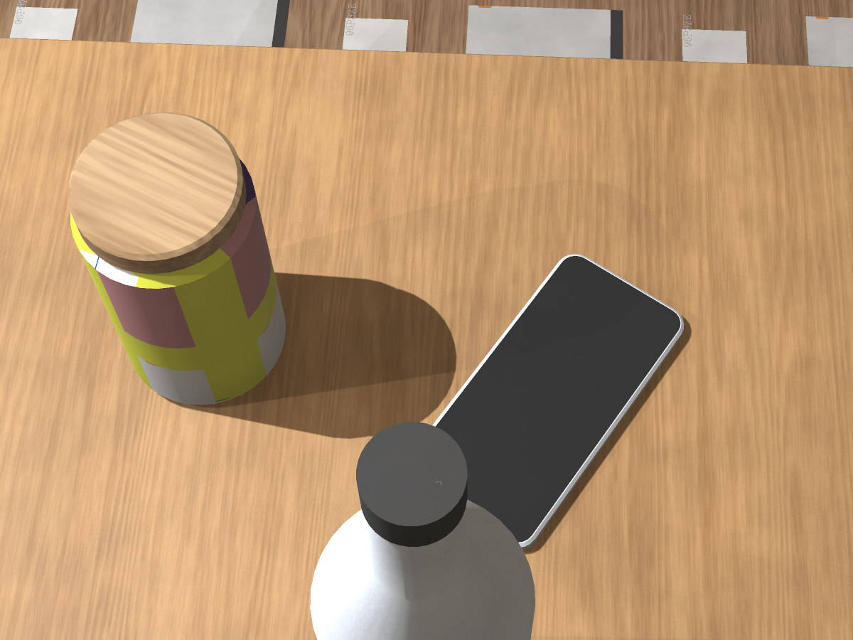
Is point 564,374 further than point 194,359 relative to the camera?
Yes

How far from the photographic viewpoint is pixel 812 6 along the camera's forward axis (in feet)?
5.319

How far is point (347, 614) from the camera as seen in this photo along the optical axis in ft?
1.556

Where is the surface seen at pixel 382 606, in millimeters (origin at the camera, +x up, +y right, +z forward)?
(-88, -13, 458)

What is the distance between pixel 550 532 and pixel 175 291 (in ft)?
0.701

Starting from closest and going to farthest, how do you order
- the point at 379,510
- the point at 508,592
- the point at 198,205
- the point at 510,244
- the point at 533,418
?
1. the point at 379,510
2. the point at 508,592
3. the point at 198,205
4. the point at 533,418
5. the point at 510,244

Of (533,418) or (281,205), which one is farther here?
(281,205)

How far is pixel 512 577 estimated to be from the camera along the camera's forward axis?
48.6 cm

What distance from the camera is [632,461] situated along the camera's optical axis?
722 mm

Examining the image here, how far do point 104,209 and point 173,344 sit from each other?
0.080 meters

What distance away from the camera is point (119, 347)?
2.483 feet

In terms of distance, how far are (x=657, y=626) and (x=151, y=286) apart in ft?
0.908

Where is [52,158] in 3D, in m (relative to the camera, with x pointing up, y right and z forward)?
(0.087, -0.203, 0.810)

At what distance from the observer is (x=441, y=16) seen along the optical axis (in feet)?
5.338

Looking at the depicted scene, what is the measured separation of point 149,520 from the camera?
0.714m

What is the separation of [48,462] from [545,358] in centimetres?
24.9

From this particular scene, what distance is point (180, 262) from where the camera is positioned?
2.028 feet
